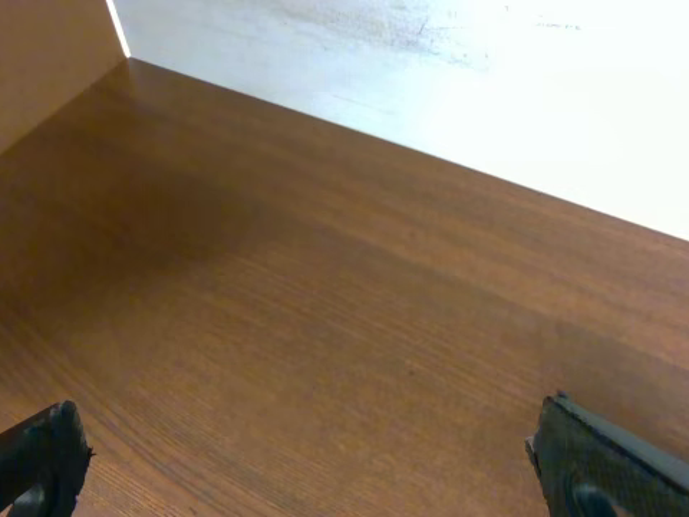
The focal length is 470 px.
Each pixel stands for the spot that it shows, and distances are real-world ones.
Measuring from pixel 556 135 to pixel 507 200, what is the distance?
0.263 feet

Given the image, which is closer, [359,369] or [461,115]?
[359,369]

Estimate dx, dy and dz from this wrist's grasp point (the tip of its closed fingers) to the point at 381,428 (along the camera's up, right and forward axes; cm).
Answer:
(-9.9, 3.5, 27.2)

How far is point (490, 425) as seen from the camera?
373 mm

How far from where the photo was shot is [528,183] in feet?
1.713

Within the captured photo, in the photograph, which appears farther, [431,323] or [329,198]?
[329,198]

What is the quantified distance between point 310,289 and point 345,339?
6.0 centimetres

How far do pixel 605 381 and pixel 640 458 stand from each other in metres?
0.378

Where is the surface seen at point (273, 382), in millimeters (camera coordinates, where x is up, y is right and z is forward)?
(-103, -60, 385)

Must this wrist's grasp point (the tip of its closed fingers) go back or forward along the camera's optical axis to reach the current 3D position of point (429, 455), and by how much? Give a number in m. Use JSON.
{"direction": "forward", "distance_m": 0.262}

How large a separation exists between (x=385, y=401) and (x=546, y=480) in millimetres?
294

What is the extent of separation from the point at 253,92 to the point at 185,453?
0.447m

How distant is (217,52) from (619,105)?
0.450 m

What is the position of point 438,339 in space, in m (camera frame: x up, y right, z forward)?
(-0.071, 0.082, 0.414)

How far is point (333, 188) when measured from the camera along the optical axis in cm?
51.5

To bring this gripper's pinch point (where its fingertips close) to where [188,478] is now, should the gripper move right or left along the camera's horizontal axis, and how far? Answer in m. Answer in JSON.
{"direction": "left", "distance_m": 0.109}

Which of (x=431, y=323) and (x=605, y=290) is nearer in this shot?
(x=431, y=323)

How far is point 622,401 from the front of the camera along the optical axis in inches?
15.31

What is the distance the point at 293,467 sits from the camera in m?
0.347

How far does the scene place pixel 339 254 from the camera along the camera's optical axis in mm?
463

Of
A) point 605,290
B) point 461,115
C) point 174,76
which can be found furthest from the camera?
point 174,76

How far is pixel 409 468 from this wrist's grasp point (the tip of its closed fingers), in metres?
0.289

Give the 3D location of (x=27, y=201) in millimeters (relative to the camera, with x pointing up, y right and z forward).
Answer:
(63, -349, 489)

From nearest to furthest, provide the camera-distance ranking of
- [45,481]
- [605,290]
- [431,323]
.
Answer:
1. [45,481]
2. [431,323]
3. [605,290]

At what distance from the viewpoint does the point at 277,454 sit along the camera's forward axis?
0.351 m

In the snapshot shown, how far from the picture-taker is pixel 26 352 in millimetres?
388

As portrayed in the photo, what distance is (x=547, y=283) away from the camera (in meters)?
0.454
